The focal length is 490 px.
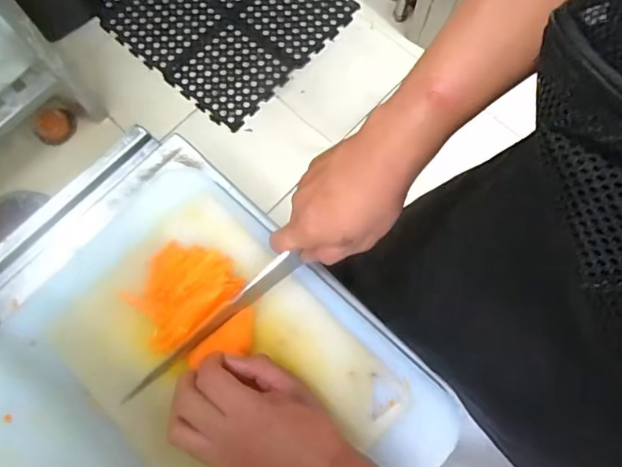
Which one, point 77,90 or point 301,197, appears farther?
point 77,90

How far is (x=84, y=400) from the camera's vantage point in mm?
455

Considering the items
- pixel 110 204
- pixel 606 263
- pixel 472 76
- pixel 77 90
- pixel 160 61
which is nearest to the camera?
pixel 606 263

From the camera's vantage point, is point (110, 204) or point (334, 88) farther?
point (334, 88)

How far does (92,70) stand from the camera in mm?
1532

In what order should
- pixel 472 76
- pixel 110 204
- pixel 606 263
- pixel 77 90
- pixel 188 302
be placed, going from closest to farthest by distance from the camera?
pixel 606 263, pixel 472 76, pixel 188 302, pixel 110 204, pixel 77 90

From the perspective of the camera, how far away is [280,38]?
1.64m

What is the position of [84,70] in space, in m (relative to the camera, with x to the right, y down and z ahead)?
(-0.699, -0.505, 1.515)

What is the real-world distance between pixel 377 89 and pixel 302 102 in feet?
0.77

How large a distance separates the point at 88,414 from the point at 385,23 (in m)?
1.53

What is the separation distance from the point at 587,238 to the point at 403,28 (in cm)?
160.9

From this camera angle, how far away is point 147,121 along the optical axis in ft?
5.01

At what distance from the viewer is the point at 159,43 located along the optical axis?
65.39 inches

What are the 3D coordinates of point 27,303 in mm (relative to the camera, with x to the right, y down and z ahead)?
(-285, 70, 492)

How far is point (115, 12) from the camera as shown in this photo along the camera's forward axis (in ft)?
5.57

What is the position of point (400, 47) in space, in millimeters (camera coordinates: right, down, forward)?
(290, -602, 1583)

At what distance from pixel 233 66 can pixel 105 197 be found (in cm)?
117.4

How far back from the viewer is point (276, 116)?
1548 millimetres

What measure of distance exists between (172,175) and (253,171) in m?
0.95

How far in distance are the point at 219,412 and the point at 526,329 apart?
0.756 ft

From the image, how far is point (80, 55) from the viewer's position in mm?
1553

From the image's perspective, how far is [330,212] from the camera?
15.48 inches

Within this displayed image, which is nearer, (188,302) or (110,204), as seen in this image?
(188,302)
